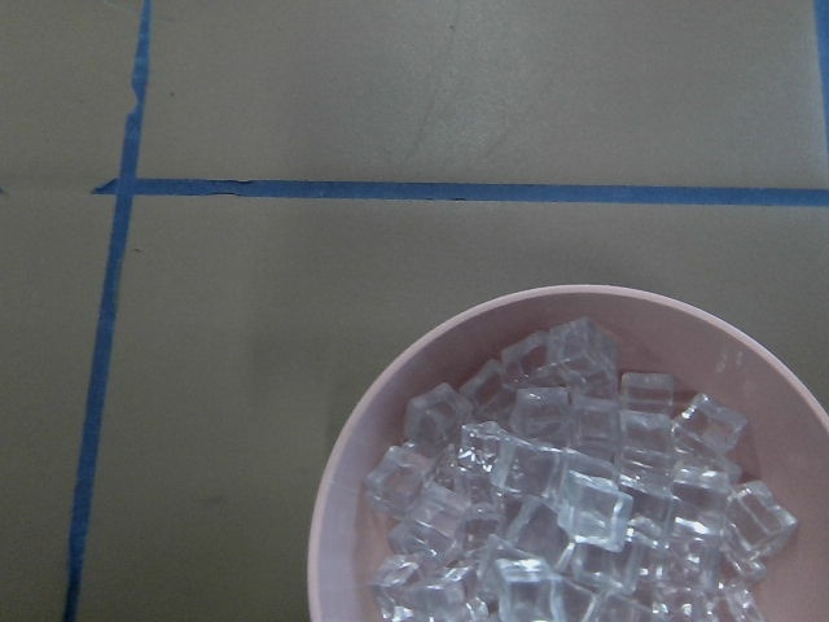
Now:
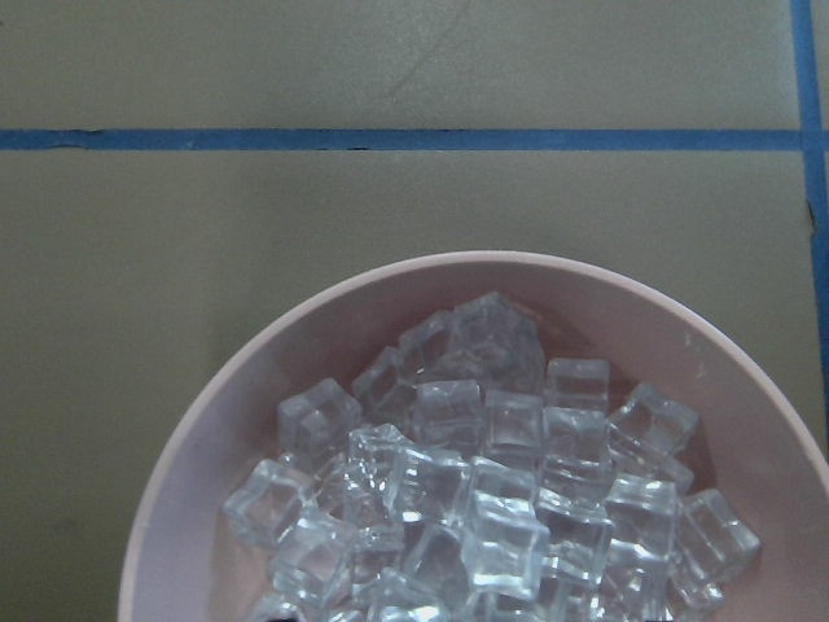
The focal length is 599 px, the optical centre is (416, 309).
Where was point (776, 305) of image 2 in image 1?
[811, 336]
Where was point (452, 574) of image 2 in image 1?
[545, 542]
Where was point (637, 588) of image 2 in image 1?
[696, 560]
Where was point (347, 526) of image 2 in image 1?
[460, 501]
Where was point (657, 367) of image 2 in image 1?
[713, 380]
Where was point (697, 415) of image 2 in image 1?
[746, 419]
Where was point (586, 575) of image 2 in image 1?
[655, 544]
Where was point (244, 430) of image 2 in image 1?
[385, 419]
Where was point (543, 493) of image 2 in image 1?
[621, 476]
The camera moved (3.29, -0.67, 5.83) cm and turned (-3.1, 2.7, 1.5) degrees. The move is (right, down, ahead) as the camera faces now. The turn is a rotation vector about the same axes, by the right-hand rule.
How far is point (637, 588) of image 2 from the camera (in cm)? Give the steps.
Same point in image 1: (696, 560)
Lens distortion: small
Without the rotation = (696, 560) rotated by (3.1, -2.7, -1.5) degrees = (663, 511)
Disparity in y = 511 - 588 = -77 px
Pixels from centre = 511 - 309 = 202 px
Depth = (focal length · move down - pixels from centre · move ahead) / disparity = (599 · (-0.67) - 202 · 5.83) / (-77) = (-401.33 - 1177.66) / (-77) = -1578.99 / (-77) = 20.5 cm
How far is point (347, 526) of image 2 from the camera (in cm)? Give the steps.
Same point in image 1: (460, 501)
Lens distortion: small
Without the rotation = (460, 501) rotated by (3.1, -2.7, -1.5) degrees = (436, 465)
Disparity in x = 436 - 347 = 89 px
Pixels from centre = 436 - 416 = 20 px
Depth = (focal length · move right - pixels from centre · move ahead) / disparity = (599 · 3.29 - 20 · 5.83) / 89 = (1970.71 - 116.6) / 89 = 1854.11 / 89 = 20.8 cm
